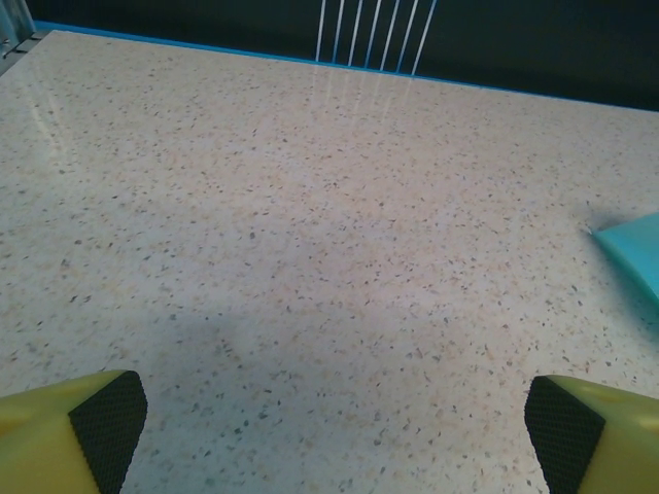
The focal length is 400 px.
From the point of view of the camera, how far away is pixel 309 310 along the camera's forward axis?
0.727 feet

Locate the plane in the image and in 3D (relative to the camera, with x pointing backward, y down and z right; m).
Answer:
(637, 250), at (-0.264, 0.003, 0.205)

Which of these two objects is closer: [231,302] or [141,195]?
[231,302]

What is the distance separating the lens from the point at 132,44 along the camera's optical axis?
1.288ft

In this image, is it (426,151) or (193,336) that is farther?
(426,151)

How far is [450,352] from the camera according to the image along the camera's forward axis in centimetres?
21.6

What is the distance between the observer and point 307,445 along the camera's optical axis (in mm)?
176

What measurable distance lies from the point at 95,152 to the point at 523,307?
305 mm

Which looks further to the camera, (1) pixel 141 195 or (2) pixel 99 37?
(2) pixel 99 37

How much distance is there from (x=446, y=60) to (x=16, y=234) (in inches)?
16.67

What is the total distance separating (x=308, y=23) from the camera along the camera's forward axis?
1.352ft

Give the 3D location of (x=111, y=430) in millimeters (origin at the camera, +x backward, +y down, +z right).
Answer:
(-82, 38, -45)

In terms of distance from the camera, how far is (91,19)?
0.415 meters

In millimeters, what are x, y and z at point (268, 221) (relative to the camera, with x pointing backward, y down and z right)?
(-260, -16, -40)

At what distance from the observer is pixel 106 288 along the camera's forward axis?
213 millimetres

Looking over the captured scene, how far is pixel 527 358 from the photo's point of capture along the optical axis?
22.0cm

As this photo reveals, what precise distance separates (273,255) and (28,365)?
0.427ft

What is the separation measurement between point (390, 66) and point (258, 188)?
26.1cm
